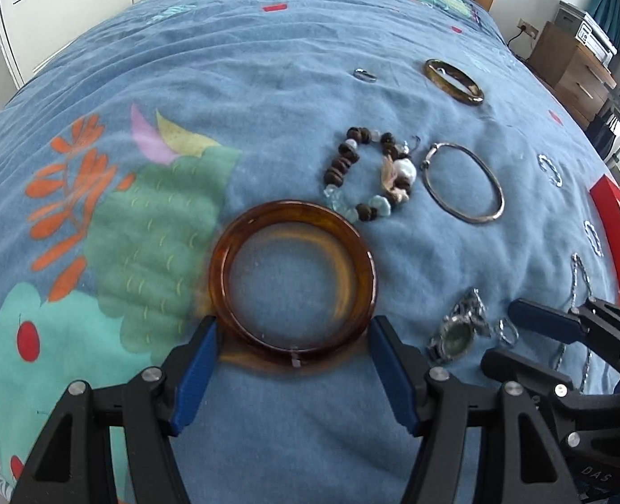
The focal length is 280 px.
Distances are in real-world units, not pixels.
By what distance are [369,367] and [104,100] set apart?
268 millimetres

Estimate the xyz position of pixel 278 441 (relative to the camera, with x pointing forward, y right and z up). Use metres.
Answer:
(0.088, -0.011, -0.074)

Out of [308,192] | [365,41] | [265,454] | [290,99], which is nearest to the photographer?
[265,454]

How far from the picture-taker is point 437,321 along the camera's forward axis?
0.395ft

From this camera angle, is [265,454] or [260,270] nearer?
[265,454]

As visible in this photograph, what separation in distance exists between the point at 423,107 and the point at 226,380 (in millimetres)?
231

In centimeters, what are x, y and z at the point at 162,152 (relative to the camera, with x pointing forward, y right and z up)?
(13.8, -8.7, 5.9)

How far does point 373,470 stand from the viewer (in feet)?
0.281

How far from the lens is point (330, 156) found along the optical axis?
0.149 meters

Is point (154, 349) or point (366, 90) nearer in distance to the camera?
point (154, 349)

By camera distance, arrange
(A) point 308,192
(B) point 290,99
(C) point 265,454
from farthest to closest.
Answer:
(B) point 290,99
(A) point 308,192
(C) point 265,454

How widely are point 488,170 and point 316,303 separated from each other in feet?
0.551

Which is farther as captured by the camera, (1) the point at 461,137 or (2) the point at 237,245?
(1) the point at 461,137

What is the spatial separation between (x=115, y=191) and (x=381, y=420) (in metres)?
0.177

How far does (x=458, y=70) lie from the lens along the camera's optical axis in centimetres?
23.6

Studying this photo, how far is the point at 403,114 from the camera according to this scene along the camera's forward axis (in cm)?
18.2

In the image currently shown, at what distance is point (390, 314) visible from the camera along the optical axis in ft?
0.393

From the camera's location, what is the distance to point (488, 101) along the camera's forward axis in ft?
0.748

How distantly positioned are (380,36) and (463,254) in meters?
0.292

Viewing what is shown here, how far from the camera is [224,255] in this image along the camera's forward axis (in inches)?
4.52

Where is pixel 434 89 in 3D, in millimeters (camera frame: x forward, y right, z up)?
(209, 121, 153)

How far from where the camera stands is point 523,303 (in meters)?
0.122
